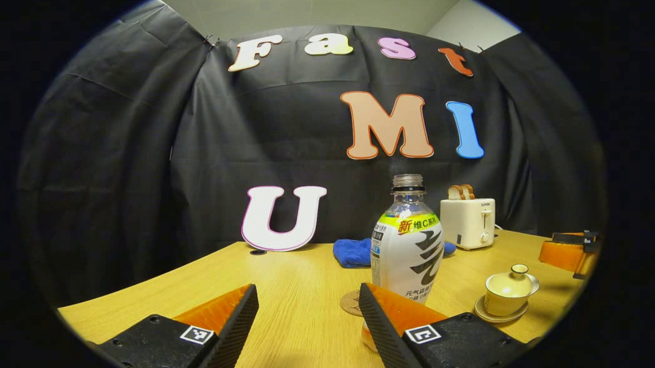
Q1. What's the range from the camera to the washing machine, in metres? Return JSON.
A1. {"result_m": null}

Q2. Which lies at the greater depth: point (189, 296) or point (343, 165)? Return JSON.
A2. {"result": "point (343, 165)"}

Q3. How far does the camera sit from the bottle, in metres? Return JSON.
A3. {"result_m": 0.124}

